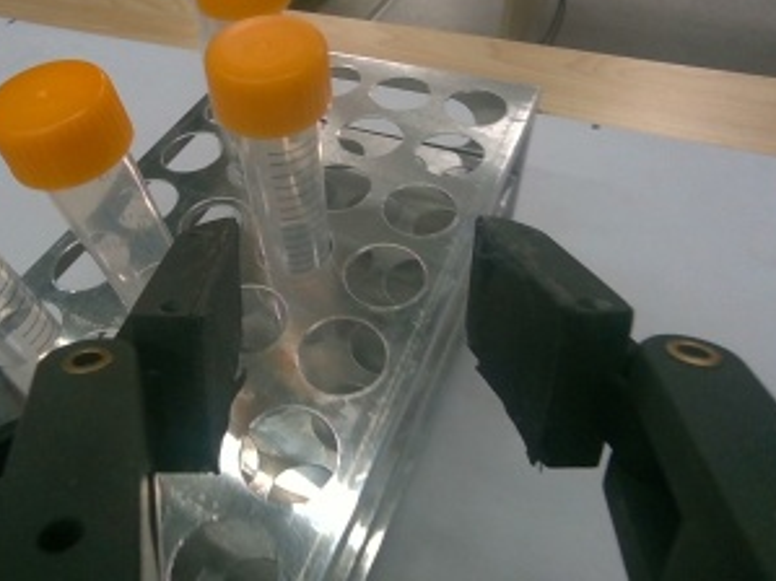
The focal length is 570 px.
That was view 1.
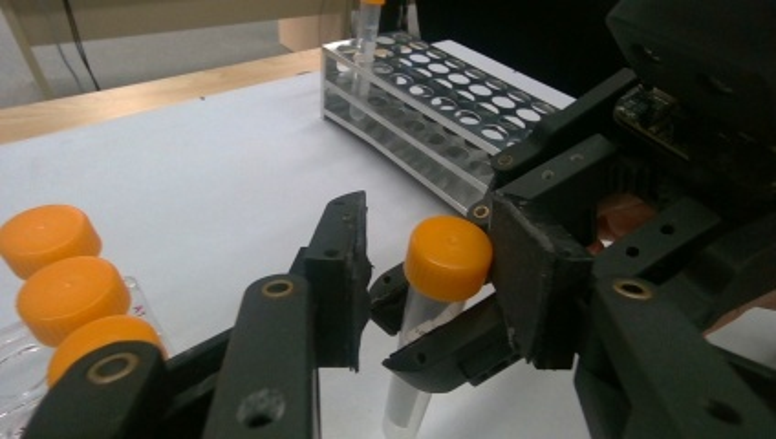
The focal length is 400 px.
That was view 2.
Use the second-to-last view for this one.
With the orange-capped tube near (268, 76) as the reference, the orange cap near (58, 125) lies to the left in the picture.
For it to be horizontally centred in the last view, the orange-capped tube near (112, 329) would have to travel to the right.
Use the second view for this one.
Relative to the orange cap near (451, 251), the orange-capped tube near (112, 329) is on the left in the image.
